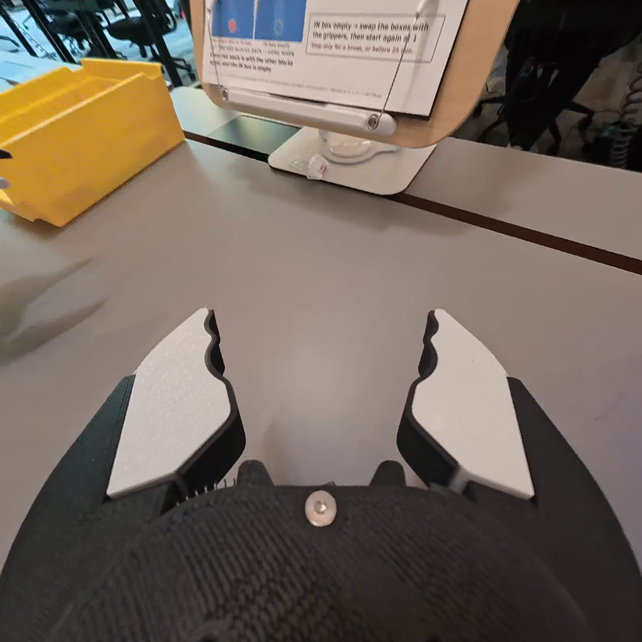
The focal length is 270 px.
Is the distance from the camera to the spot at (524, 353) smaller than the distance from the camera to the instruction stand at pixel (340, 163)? Yes
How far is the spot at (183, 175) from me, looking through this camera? 43.2 centimetres
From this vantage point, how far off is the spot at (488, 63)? 20.6 centimetres
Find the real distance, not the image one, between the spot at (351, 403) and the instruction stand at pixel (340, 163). 35.0 centimetres
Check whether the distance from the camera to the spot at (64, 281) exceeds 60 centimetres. No
